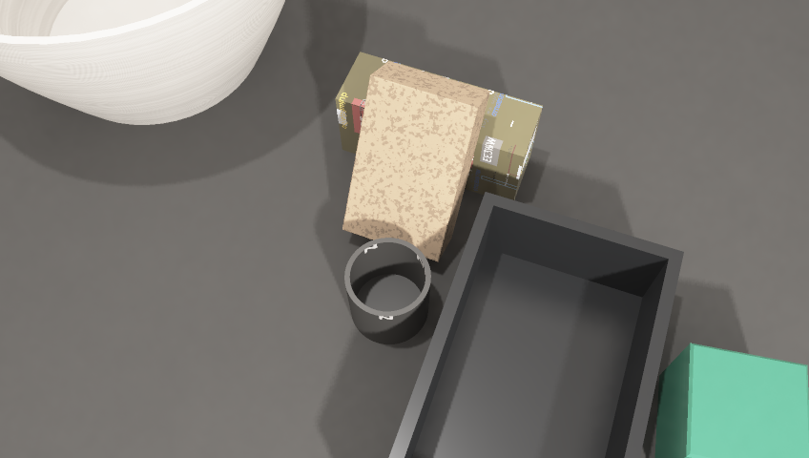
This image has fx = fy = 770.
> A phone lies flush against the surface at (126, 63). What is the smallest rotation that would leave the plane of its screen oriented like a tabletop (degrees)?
74°
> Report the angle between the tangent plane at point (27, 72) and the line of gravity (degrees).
16°
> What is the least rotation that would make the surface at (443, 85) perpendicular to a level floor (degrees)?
56°
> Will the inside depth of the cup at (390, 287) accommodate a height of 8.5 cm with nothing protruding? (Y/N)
N
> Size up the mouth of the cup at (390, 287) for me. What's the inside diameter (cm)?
4.1 cm
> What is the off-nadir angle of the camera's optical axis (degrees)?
28°
